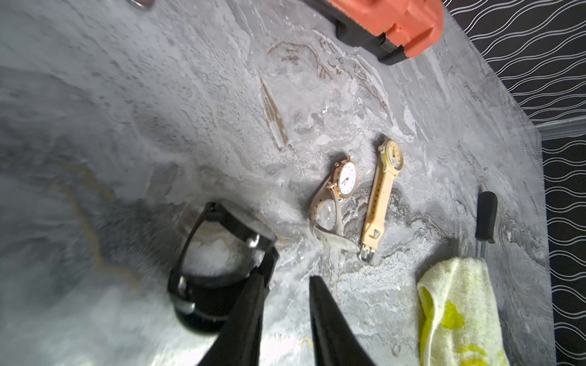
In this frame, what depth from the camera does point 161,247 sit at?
0.374 ft

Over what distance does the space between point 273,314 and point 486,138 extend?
0.47 metres

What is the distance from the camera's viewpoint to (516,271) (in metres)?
0.40

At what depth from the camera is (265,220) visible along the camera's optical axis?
0.15 metres

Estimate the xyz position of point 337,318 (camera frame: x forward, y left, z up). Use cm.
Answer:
(6.7, -1.6, -4.5)

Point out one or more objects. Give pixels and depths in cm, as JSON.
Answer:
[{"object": "gold watch", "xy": [344, 179], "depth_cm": 17.4}, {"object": "black watch", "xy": [190, 297], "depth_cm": 10.3}]

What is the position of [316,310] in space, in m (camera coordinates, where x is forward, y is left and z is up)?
(0.075, -0.010, -0.047)

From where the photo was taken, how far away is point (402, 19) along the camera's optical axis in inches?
6.75

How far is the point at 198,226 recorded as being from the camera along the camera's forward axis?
0.12m

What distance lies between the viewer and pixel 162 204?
0.12 m

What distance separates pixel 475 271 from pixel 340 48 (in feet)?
0.95

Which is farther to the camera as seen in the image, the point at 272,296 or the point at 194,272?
the point at 272,296

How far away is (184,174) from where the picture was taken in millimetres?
123

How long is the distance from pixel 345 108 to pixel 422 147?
0.456 feet

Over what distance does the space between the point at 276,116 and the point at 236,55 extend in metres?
0.05

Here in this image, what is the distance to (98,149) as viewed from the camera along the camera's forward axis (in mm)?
105

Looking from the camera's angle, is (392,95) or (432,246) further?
(432,246)

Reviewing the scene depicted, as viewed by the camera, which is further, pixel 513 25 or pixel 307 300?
pixel 513 25
